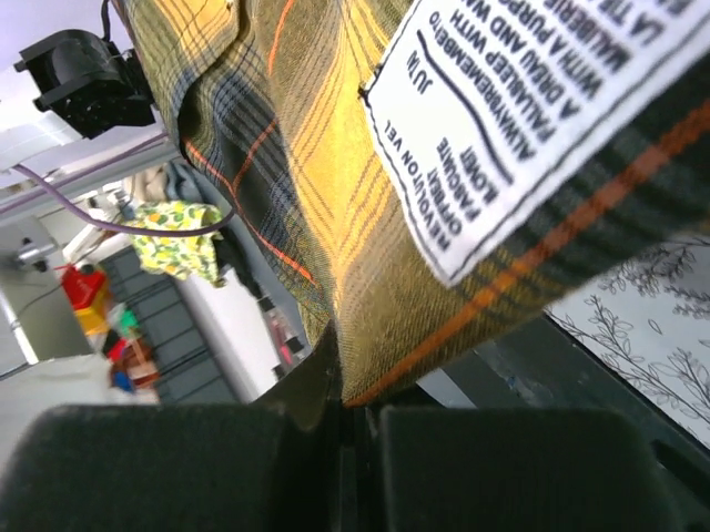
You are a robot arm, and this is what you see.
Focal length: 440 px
<question>which is nearer, the spot at pixel column 523, row 376 or the spot at pixel column 178, row 487</question>
<answer>the spot at pixel column 178, row 487</answer>
<question>If you stretched a string from the spot at pixel column 523, row 376 straight to the spot at pixel column 38, row 165, how long would it be? Round it.</question>
<answer>32 inches</answer>
<question>I need to know: is the spot at pixel column 219, row 244 nearer the camera than the spot at pixel column 38, row 165 is?</question>
<answer>no</answer>
<question>Can you tell if the spot at pixel column 17, row 277 is more than 80 inches away from the camera?</question>
<answer>no</answer>
<question>How much is the distance from the spot at pixel column 178, row 487 to the spot at pixel column 209, row 249? Round it.</question>
<answer>36 inches</answer>
<question>How long would a straight line from the spot at pixel column 17, row 277 to the spot at pixel column 247, row 275 be? Round it.</question>
<answer>18 inches</answer>
